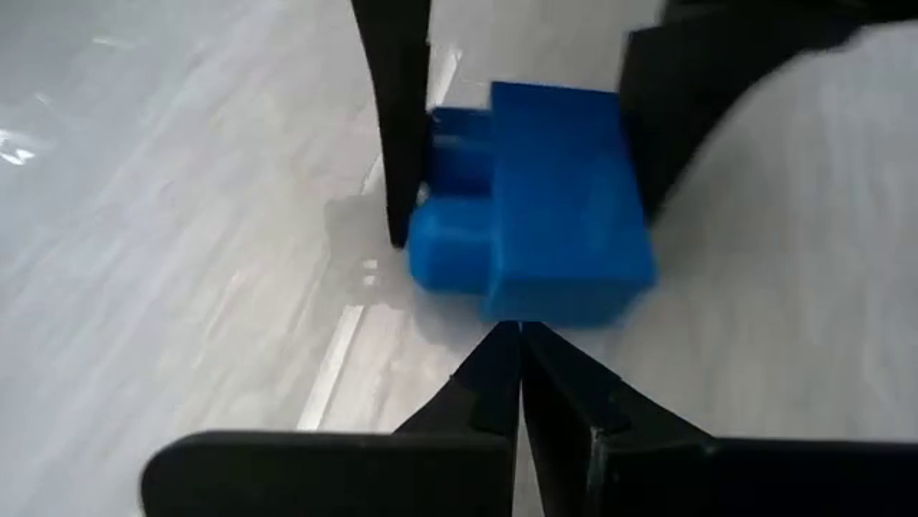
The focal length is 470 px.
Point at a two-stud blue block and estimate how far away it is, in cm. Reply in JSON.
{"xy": [527, 236], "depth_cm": 11.1}
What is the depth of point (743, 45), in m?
0.108
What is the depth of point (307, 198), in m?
0.150
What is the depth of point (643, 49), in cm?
14.0
